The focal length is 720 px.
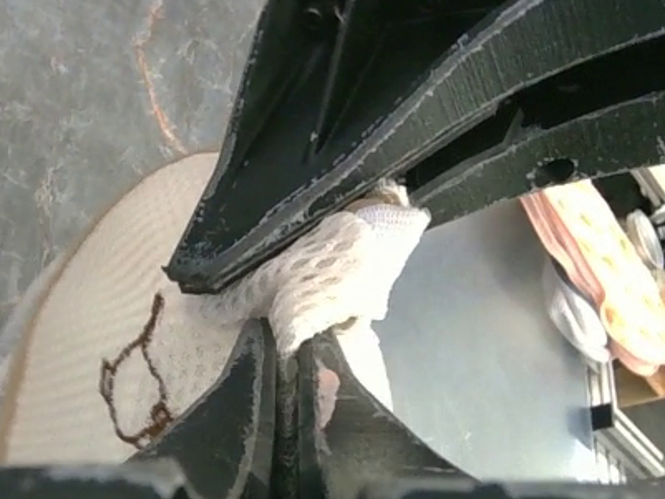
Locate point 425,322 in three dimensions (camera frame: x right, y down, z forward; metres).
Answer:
(0.077, 0.061, 0.613)

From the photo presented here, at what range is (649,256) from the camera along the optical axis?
0.981 metres

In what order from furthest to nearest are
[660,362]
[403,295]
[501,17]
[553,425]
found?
[660,362] → [553,425] → [403,295] → [501,17]

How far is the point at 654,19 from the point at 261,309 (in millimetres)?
91

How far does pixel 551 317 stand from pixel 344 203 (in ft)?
2.387

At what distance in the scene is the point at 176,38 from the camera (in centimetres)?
49.0

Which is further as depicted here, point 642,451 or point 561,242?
point 642,451

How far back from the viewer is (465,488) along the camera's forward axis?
0.034 meters

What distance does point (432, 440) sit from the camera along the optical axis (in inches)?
22.02

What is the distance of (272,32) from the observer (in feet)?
0.546

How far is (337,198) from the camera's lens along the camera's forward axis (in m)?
0.142

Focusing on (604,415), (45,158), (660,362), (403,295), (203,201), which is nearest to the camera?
(203,201)

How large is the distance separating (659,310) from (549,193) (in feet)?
0.847

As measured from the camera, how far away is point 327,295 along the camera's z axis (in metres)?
0.136

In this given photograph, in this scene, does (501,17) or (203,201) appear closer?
(501,17)

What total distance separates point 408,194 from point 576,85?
0.042 metres

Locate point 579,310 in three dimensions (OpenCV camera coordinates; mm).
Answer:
(272, 68, 808)

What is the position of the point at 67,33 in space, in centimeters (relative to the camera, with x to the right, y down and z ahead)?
(-15.7, -12.8, 41.4)

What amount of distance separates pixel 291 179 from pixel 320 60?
38 mm

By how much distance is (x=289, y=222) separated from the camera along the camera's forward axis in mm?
141

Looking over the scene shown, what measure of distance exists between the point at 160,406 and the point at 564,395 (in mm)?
700

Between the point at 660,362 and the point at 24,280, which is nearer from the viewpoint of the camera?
the point at 24,280

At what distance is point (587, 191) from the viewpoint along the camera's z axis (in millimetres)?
872
